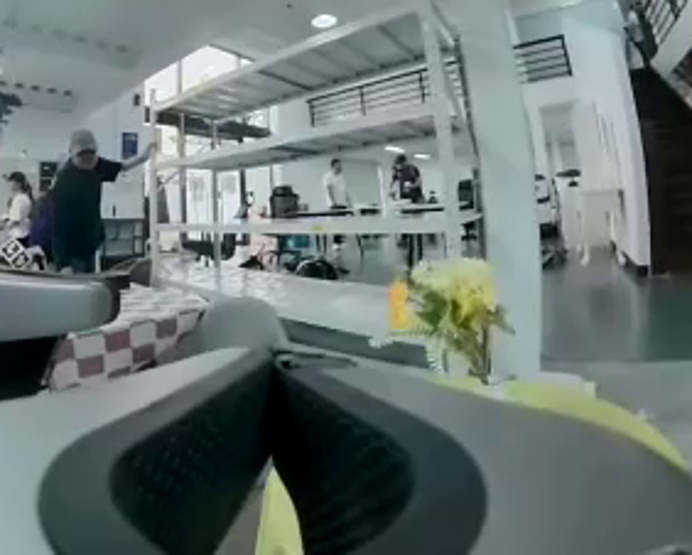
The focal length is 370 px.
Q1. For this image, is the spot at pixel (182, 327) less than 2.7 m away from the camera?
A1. yes

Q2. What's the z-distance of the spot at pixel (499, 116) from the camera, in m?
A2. approximately 1.58 m

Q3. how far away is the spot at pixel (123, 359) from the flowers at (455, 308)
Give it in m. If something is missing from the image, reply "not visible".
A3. approximately 1.03 m

